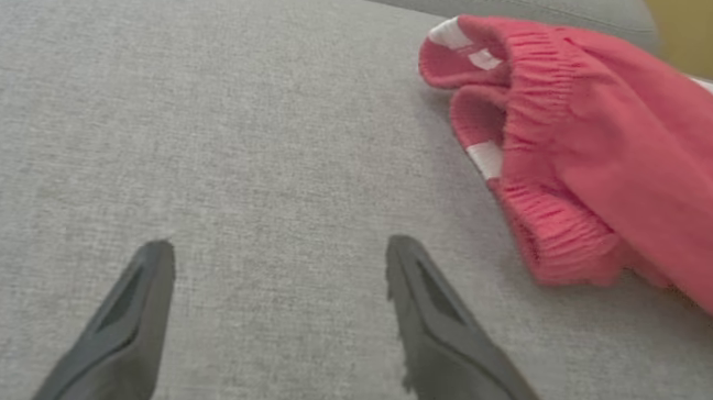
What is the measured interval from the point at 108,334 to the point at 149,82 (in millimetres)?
147

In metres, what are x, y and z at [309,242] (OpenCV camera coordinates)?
(-0.015, 0.013, 0.168)

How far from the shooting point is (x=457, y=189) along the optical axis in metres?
0.209

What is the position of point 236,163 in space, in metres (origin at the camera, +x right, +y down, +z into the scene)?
(-0.042, -0.013, 0.182)

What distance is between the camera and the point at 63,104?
17.8cm

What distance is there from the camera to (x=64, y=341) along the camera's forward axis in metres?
0.122

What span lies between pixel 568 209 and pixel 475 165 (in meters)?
0.049

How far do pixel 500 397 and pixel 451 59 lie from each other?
184 mm

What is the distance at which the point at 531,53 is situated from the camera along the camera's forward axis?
0.189m

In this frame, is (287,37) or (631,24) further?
(631,24)

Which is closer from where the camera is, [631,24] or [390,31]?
[390,31]

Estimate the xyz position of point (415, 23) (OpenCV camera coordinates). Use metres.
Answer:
(0.033, -0.102, 0.320)

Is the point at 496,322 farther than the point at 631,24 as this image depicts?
No

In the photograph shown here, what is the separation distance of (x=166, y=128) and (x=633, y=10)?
585 mm

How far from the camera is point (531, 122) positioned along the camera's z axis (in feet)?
0.602

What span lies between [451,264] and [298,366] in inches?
2.58

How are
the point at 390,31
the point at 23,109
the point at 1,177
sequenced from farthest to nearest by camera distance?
the point at 390,31
the point at 23,109
the point at 1,177

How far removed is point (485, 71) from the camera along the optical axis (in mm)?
226

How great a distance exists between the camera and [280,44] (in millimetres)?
251

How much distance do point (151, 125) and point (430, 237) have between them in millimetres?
105

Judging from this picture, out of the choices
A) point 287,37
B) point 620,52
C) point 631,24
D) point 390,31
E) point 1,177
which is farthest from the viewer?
point 631,24

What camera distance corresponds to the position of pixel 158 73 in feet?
0.679

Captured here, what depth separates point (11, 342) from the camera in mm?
118
